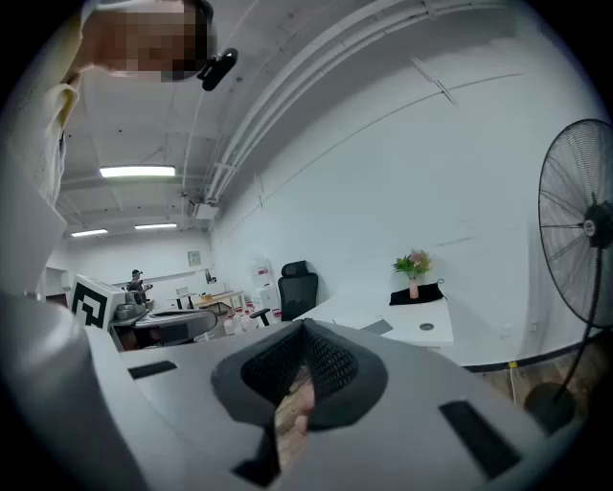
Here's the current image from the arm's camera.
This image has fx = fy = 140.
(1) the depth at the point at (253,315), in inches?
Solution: Depth: 47.4 in.
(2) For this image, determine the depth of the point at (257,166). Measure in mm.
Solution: Looks like 2127 mm.
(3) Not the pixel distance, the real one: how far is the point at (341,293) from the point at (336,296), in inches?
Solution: It comes to 3.0 in.
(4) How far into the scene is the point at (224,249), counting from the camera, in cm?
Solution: Looks like 352.0 cm.
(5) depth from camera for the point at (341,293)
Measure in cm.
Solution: Roughly 127.7 cm.
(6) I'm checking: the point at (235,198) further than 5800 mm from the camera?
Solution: Nope.
